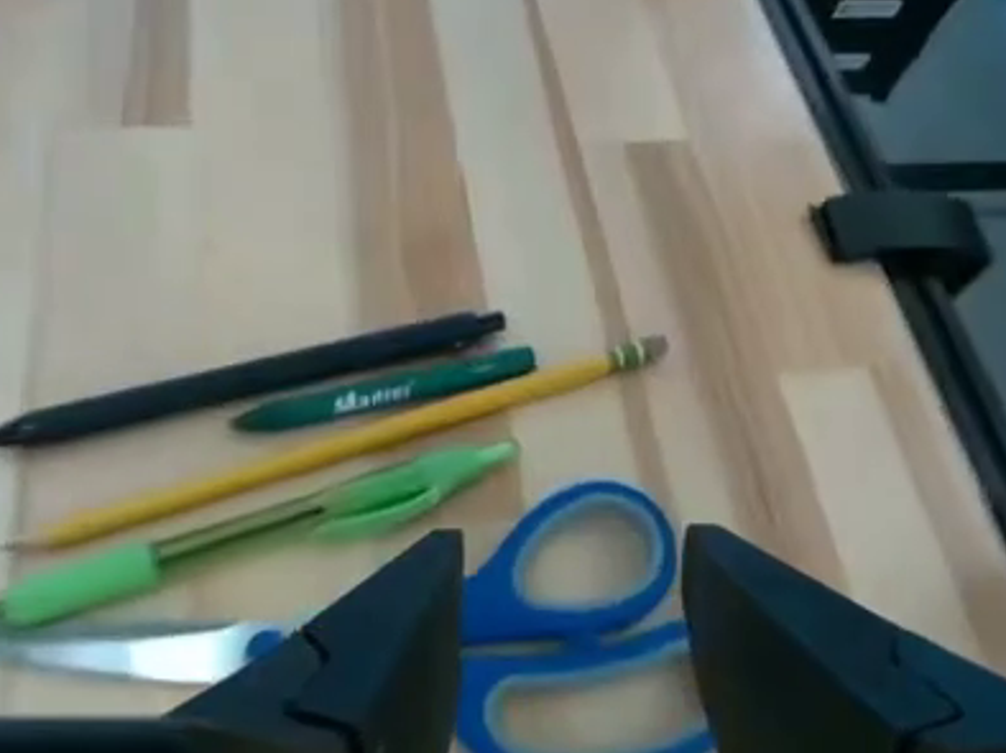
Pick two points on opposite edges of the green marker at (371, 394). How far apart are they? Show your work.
Physical size ≈ 8.9 cm
Edges: (233, 425), (535, 358)
Size in the image = sqrt((535 - 233)^2 + (425 - 358)^2) = 309 px
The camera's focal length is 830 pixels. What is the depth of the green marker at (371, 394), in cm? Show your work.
Depth = focal length * physical size / size in the image = 830 * 8.9 / 309 = 23.9 cm
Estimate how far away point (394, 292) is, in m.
0.261
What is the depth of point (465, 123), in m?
0.299
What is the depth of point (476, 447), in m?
0.238
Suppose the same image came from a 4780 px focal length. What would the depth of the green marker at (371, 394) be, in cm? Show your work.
Depth = focal length * physical size / size in the image = 4780 * 8.9 / 309 = 137.7 cm
